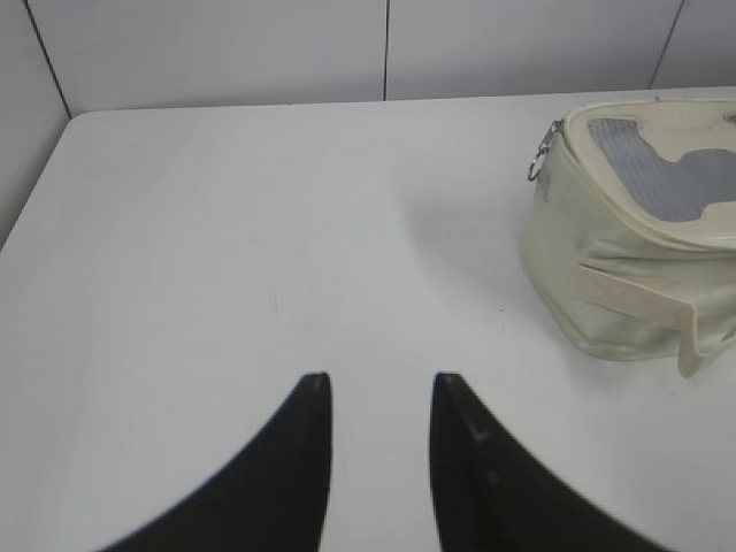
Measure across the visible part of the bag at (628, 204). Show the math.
Real size: about 20.4 cm
Opposite edges: (628, 101), (628, 360)
Size in pixels = 360 - 101 = 259 px
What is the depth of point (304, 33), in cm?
70.0
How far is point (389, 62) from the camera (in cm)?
74.2
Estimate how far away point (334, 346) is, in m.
0.458
